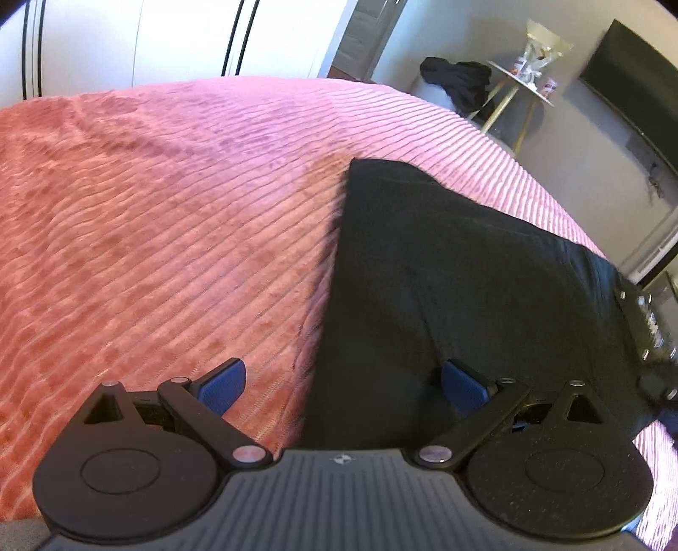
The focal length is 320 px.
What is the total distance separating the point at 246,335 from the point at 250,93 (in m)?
0.358

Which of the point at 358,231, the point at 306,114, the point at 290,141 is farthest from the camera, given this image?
the point at 306,114

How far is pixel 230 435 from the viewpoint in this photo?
6.7 cm

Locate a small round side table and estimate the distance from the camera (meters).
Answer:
(518, 84), 1.246 meters

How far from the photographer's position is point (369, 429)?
14.2 cm

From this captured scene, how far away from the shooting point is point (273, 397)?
153mm

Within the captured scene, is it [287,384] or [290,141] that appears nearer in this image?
[287,384]

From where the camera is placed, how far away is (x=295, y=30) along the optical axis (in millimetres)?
1031

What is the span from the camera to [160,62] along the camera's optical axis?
81.3cm

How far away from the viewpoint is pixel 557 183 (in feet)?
5.077

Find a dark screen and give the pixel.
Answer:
(636,85)

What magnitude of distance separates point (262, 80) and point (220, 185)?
0.996 feet

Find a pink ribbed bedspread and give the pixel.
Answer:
(170, 221)

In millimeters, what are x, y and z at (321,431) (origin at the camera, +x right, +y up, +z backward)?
(-10, -67, -137)

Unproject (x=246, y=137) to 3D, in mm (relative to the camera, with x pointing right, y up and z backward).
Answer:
(-97, 150, -287)

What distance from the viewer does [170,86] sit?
1.072 ft

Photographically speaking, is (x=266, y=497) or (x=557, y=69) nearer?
(x=266, y=497)

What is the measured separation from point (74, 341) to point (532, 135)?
7.142 feet

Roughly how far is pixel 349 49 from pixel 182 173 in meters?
2.937

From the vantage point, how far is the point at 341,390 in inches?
5.98
